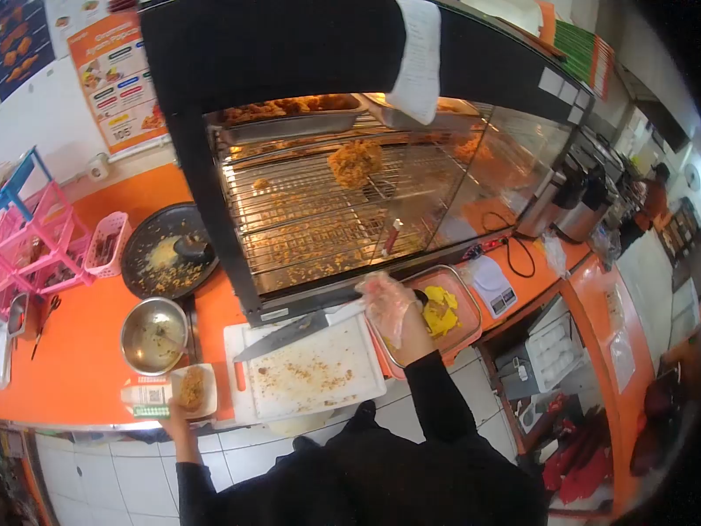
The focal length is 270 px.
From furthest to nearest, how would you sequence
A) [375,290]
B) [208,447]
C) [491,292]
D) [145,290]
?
[208,447] → [491,292] → [145,290] → [375,290]

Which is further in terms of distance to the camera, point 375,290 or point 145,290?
point 145,290

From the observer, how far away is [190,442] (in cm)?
35.9

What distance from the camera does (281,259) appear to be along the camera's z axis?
583 mm

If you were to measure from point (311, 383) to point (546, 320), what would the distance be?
4.431 feet

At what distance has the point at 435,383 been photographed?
1.343 ft

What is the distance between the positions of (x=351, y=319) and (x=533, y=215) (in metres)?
0.799

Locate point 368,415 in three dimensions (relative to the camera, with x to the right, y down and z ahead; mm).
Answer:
(119, 808, 1273)

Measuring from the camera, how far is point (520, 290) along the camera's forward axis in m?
0.830

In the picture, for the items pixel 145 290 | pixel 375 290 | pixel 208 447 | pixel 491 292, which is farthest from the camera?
pixel 208 447

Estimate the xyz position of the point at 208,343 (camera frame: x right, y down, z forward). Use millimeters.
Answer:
(-340, 200, 569)

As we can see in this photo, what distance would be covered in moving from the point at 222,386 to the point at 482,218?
96.2 centimetres

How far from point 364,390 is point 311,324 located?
0.669ft

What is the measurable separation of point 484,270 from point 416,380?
498 millimetres

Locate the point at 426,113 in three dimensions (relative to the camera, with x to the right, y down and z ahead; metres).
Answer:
(0.083, -0.150, 0.236)

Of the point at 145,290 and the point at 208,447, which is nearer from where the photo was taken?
the point at 145,290

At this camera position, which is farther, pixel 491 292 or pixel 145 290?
pixel 491 292

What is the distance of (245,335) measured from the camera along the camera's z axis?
1.935 feet

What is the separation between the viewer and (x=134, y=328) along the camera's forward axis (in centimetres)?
52.6

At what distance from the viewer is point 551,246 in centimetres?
90.6

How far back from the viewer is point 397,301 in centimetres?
44.6

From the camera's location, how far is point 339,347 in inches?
24.43

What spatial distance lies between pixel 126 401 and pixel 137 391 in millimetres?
38
